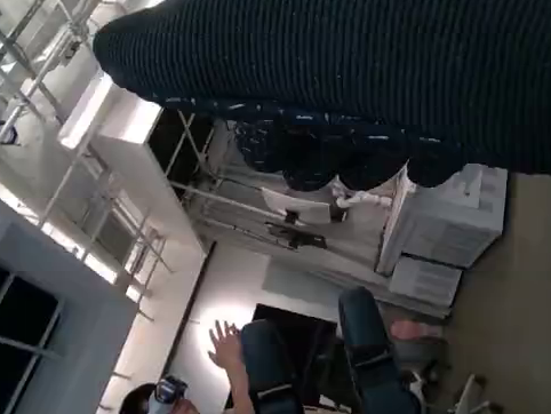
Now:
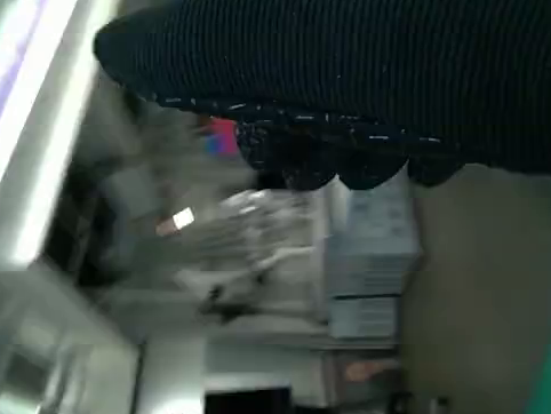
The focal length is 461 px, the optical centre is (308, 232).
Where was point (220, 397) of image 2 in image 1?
[270, 312]
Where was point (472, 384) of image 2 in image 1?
[515, 373]
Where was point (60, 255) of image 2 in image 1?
[162, 144]
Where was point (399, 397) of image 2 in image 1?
[435, 364]
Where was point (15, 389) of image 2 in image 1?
[102, 249]
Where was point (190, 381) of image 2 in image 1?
[248, 290]
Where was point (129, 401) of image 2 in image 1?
[191, 291]
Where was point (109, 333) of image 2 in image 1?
[187, 226]
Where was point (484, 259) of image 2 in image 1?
out of view
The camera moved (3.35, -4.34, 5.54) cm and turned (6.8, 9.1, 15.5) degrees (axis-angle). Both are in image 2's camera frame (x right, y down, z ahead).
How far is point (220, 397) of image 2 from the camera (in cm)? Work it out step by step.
Match in image 1: (270, 312)
Lens distortion: small
Corrected for the turn = (270, 312) rotated by (-6.8, -9.1, -15.5) degrees = (225, 390)
Disparity in y = 390 − 397 = -7 px, too small to triangulate
Estimated depth ≈ 363.4 cm
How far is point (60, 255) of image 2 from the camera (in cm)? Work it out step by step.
Match in image 1: (162, 144)
Lens distortion: small
Corrected for the turn = (162, 144) rotated by (-6.8, -9.1, -15.5) degrees = (67, 250)
Disparity in x = 67 − 60 = 7 px, too small to triangulate
Estimated depth ≈ 368.0 cm
